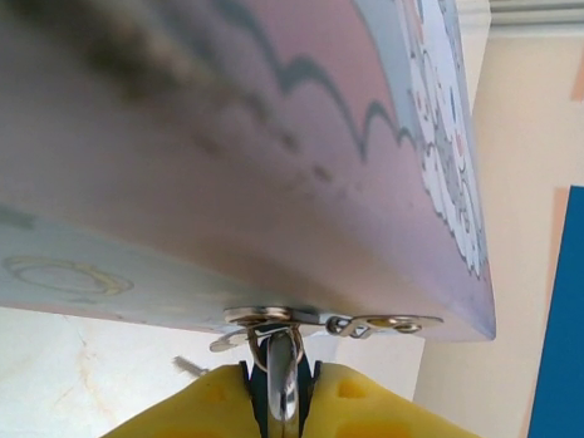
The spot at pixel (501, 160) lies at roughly 0.663 metres from the camera.
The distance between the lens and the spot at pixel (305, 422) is 0.072 metres.
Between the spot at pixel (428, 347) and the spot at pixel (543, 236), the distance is 0.198 metres.
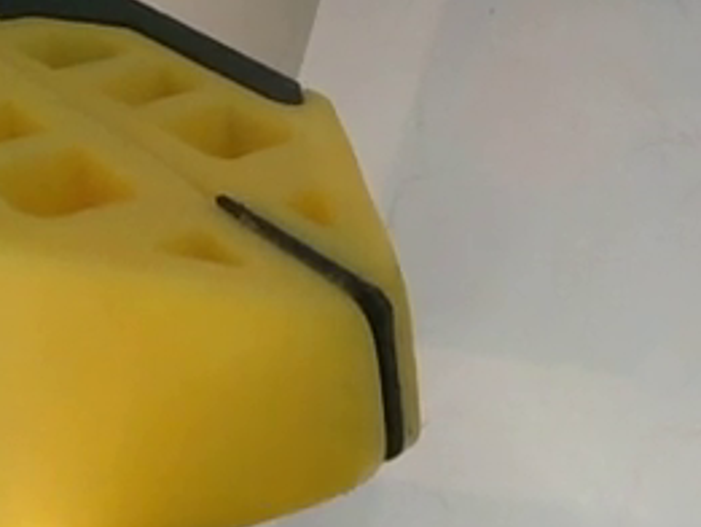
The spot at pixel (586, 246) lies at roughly 0.377 metres from the camera.
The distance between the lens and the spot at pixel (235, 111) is 0.103 metres.
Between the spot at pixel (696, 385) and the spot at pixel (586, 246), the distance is 0.074 metres.
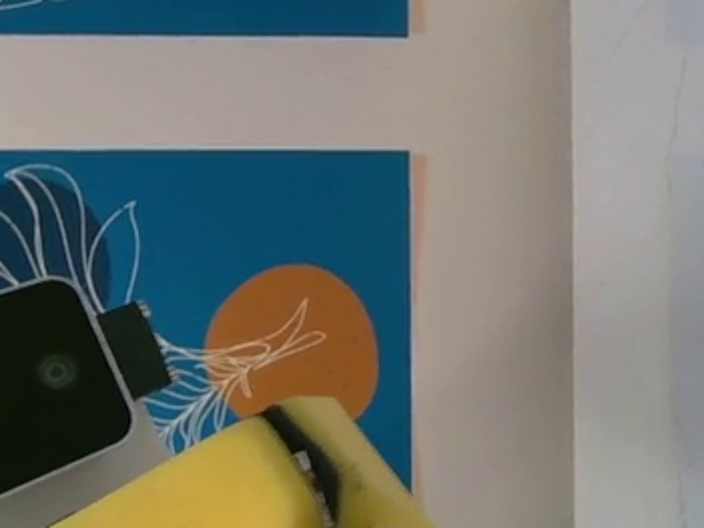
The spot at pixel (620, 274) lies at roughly 0.556 metres from the camera.
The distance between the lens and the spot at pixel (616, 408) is 0.562 metres.
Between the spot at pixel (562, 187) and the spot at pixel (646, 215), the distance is 0.231 metres.
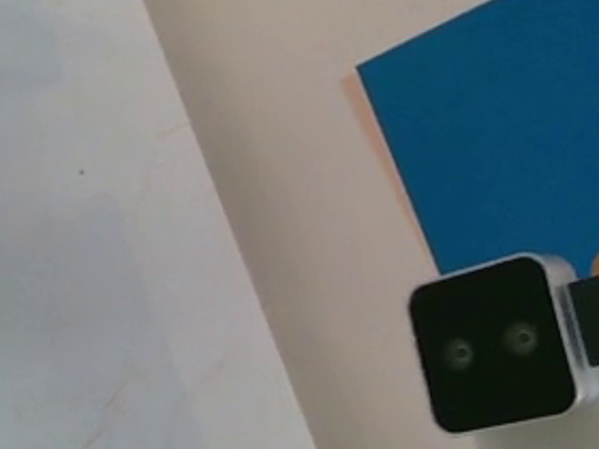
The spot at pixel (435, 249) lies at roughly 0.639 metres from the camera.
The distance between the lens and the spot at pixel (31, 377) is 0.409 metres.
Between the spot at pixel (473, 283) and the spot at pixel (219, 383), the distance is 0.357 metres.
